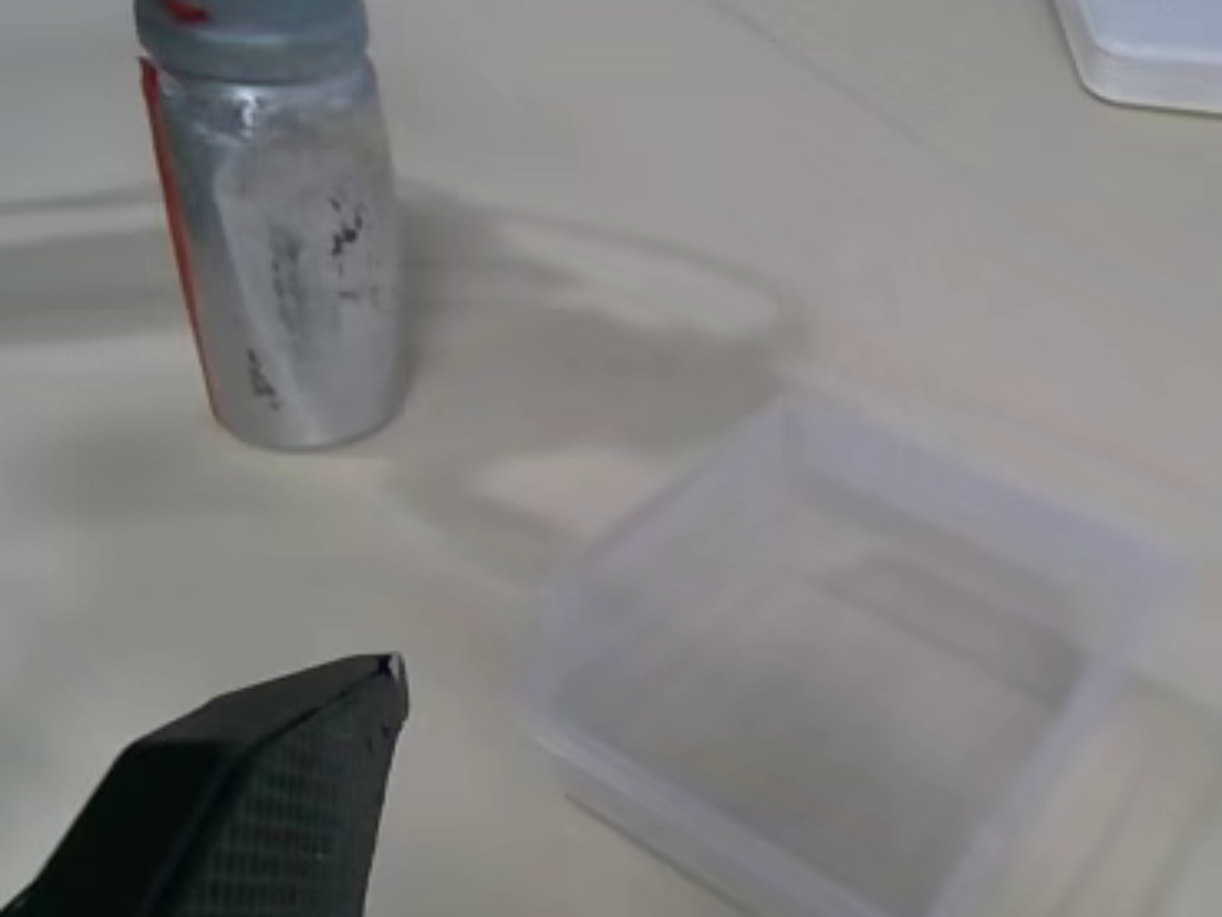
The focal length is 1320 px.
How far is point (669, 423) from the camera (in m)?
0.375
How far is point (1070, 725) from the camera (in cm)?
29.8
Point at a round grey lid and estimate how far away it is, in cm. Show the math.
Pixel: (240, 24)
Opposite edges: (137, 24), (366, 24)
Span in the image = 366 − 137 = 229 px
Actual span ≈ 4.9 cm
Depth = focal length × actual span ÷ span in the image = 1320 × 4.9 ÷ 229 = 28.2 cm
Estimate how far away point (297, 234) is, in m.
0.314
